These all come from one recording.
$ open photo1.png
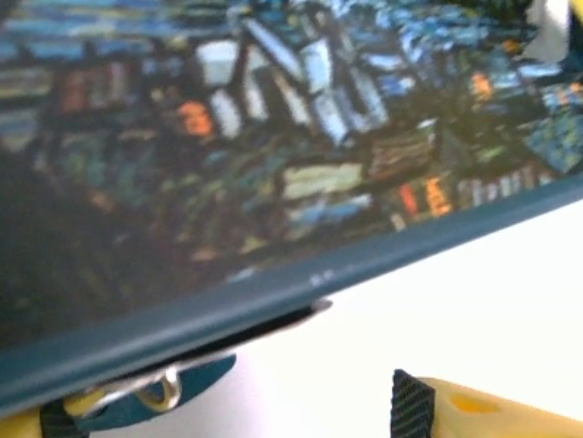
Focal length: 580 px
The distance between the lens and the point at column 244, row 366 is 12.2 centimetres.
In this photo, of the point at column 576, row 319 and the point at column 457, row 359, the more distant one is the point at column 576, row 319.
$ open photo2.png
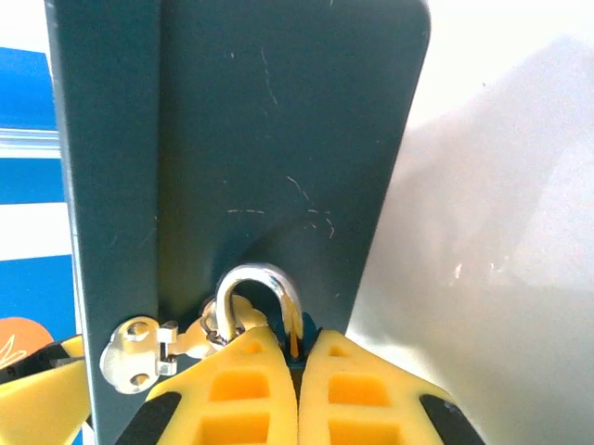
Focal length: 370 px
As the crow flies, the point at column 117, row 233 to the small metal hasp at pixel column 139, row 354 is 3.5 centimetres.
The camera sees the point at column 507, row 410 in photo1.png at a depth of 8.0 centimetres.
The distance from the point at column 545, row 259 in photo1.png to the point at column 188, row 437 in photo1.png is 13.3 centimetres.
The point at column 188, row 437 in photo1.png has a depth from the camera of 11.0 centimetres.
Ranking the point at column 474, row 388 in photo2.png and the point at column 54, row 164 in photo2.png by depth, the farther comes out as the point at column 54, row 164 in photo2.png.
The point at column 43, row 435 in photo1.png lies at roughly 7.4 centimetres from the camera.
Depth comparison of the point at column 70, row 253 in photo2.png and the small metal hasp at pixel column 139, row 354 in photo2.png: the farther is the point at column 70, row 253 in photo2.png.
